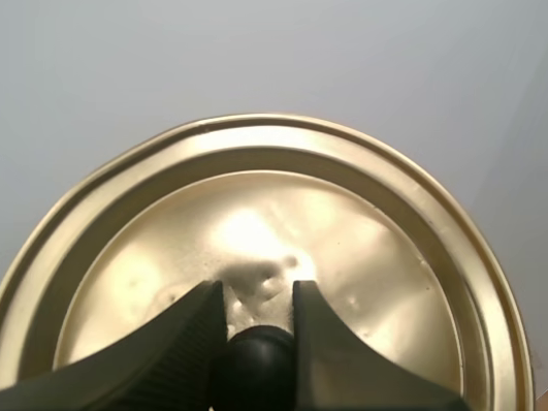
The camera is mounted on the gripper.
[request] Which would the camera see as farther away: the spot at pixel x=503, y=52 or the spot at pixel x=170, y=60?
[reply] The spot at pixel x=503, y=52.
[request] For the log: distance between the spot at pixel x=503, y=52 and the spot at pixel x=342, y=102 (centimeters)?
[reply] Approximately 20.5 centimeters.
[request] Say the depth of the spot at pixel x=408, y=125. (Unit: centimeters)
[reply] Approximately 40.1 centimeters.
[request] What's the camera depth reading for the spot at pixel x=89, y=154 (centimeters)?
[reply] Approximately 31.9 centimeters.
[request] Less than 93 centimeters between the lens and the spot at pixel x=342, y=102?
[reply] Yes.
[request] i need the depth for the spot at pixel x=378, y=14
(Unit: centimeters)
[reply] Approximately 36.6 centimeters.
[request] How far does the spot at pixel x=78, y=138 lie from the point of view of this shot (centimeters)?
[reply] Approximately 31.5 centimeters.
